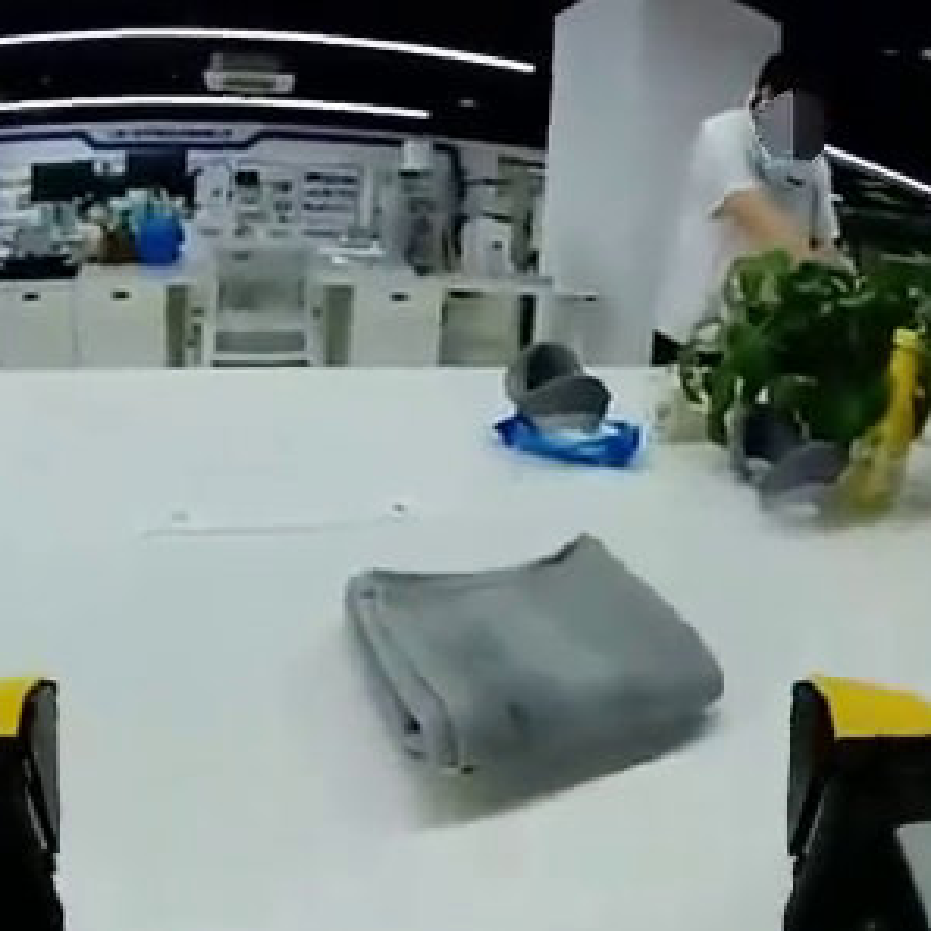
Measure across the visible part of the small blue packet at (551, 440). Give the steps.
Real size ~ 17.2 cm
Edges: (499, 437), (640, 445)
Apparent size = sqrt((640 - 499)**2 + (445 - 437)**2) = 141 px
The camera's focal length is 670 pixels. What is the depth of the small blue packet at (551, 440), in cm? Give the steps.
Distance from the camera = focal length * real size / apparent size = 670 * 17.2 / 141 = 81.7 cm
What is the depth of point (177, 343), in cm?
271.6
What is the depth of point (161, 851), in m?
0.218
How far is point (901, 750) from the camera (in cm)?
7.1
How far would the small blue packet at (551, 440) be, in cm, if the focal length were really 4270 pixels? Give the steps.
Distance from the camera = focal length * real size / apparent size = 4270 * 17.2 / 141 = 520.9 cm
